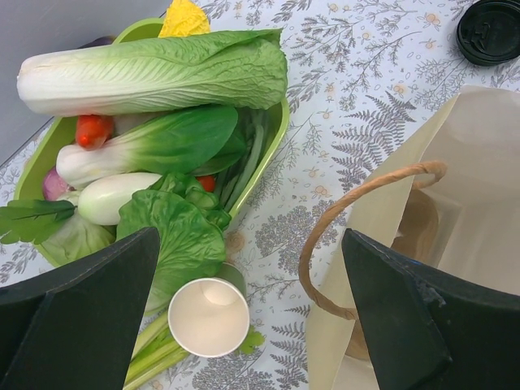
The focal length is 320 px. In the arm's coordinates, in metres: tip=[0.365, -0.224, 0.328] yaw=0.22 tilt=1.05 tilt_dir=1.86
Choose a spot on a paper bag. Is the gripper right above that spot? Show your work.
Paper bag: pixel (472, 134)
Going straight down, the gripper lands at: (279, 246)
Error right in the image ≈ 0.145 m
Error up in the image ≈ 0.073 m
Image right, in the arm's axes = (cos(yaw), sin(yaw)) = (cos(0.22), sin(0.22)) = (0.976, 0.218)
Image up, in the arm's axes = (-sin(yaw), cos(yaw)) = (-0.218, 0.976)
Move = error right * image right + error up * image up = 0.145 * (0.976, 0.218) + 0.073 * (-0.218, 0.976) = (0.126, 0.103) m
Goal = tip + move = (0.365, -0.224) + (0.126, 0.103) = (0.491, -0.121) m
Length of the move = sqrt(0.126^2 + 0.103^2) = 0.163 m
Lined up (within 0.02 m)? 0.163 >= 0.02, so no
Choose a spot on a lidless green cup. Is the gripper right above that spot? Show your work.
Lidless green cup: pixel (208, 312)
Going straight down, the gripper lands at: (279, 246)
Error right in the image ≈ -0.090 m
Error up in the image ≈ -0.084 m
Image right, in the arm's axes = (cos(yaw), sin(yaw)) = (cos(0.22), sin(0.22)) = (0.976, 0.218)
Image up, in the arm's axes = (-sin(yaw), cos(yaw)) = (-0.218, 0.976)
Move = error right * image right + error up * image up = -0.090 * (0.976, 0.218) + (-0.084) * (-0.218, 0.976) = (-0.070, -0.102) m
Goal = tip + move = (0.365, -0.224) + (-0.070, -0.102) = (0.295, -0.326) m
Length of the move = sqrt((-0.070)^2 + (-0.102)^2) = 0.124 m
Lined up (within 0.02 m)? 0.124 >= 0.02, so no
